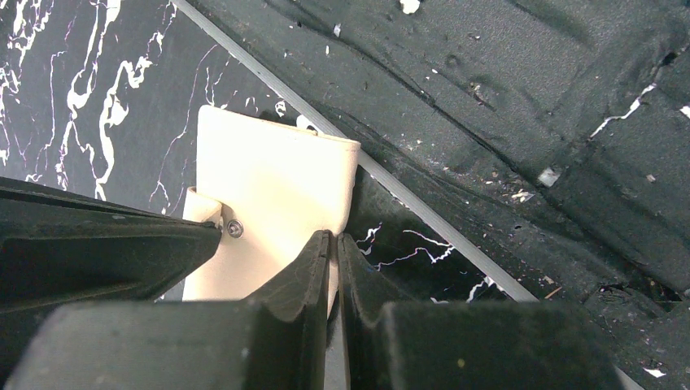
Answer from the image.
In this image, the depth of the point at (360, 30) is roughly 13.8 centimetres.
From the viewpoint of this photo, the point at (683, 189) is 10.0 centimetres away.
From the camera's viewpoint, the farther of the point at (259, 230) and the point at (460, 266) is the point at (259, 230).
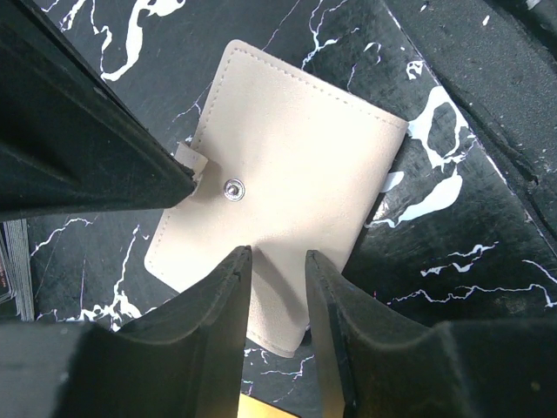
In this image, the depth of the point at (333, 294) is roughly 9.4 centimetres.
From the viewpoint of this photo, the point at (454, 232) is 13.3 centimetres away.
From the camera's viewpoint, the farther of the point at (372, 56) and the point at (36, 283) is the point at (36, 283).
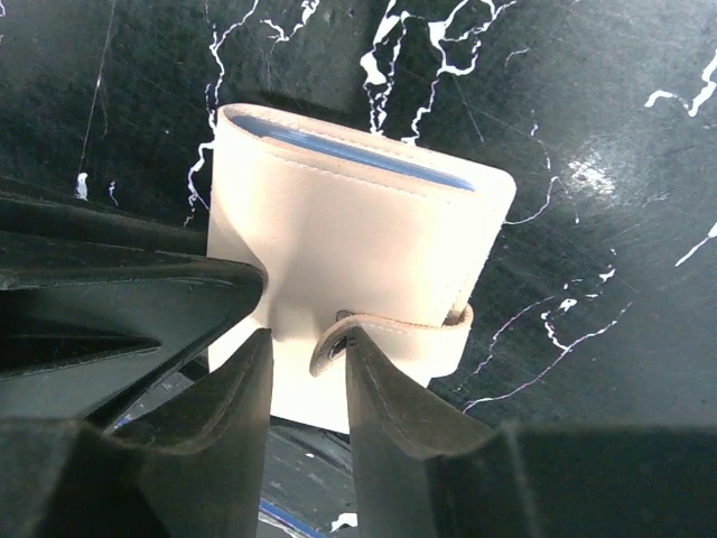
In this image, the depth of the point at (193, 323) is roughly 12.9 centimetres.
From the viewpoint of this photo, the point at (279, 93) is 12.8 centimetres away.
From the camera's viewpoint, the farther of the point at (625, 439) and the point at (478, 182) is the point at (478, 182).
